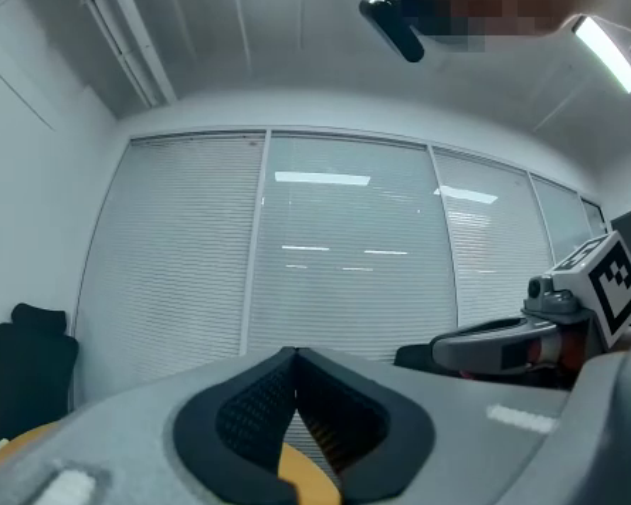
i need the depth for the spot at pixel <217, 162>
116.7 centimeters
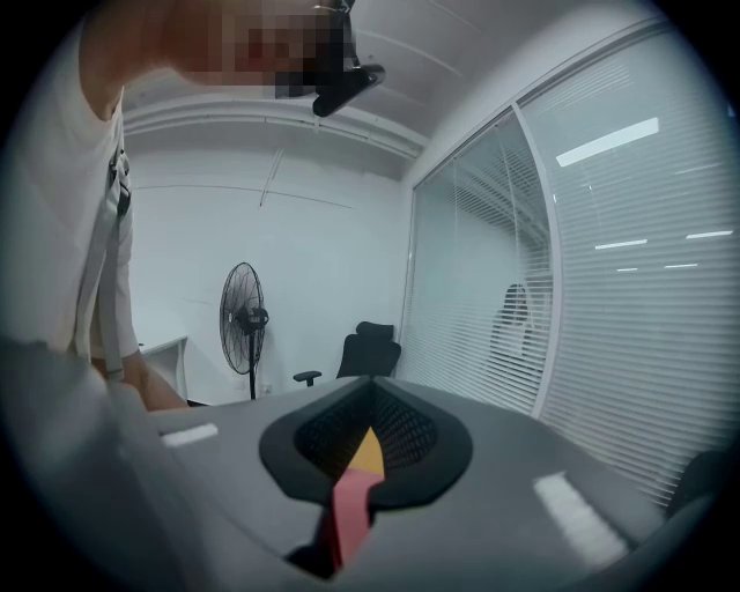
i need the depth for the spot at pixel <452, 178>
95.9 centimeters
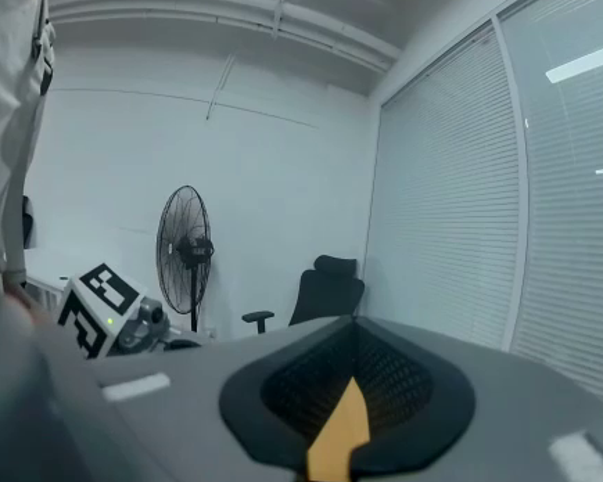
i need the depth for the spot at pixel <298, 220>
169.4 centimeters
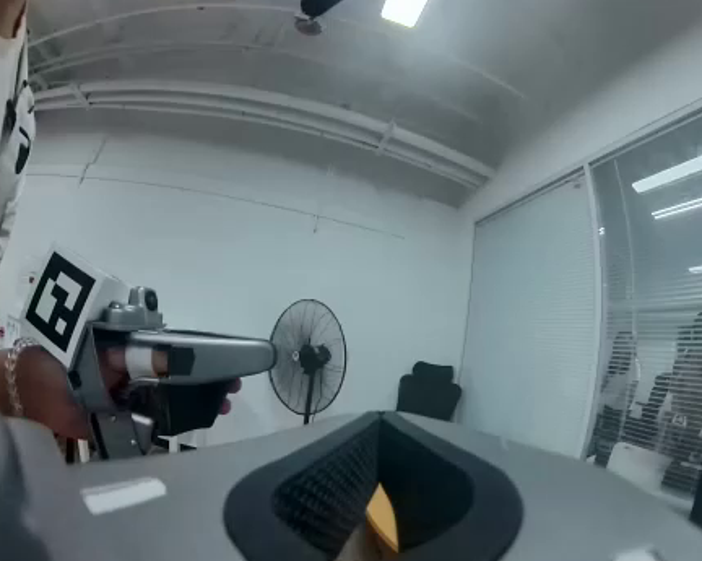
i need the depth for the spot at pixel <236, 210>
200.3 centimeters
